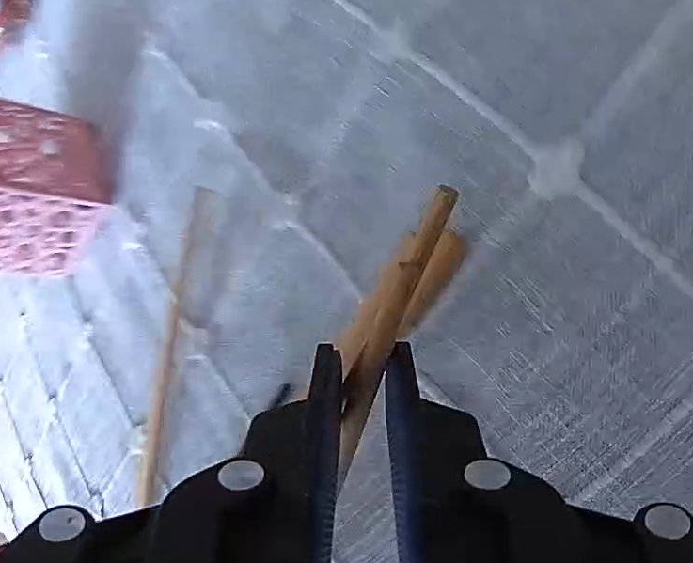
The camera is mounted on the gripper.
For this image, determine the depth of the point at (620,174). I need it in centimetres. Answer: The depth is 13.6 cm.
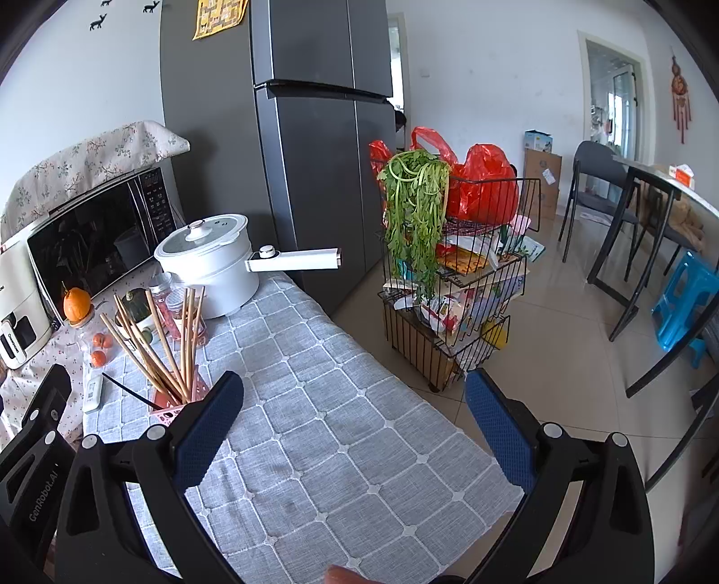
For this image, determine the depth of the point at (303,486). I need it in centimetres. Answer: The depth is 28.0 cm.
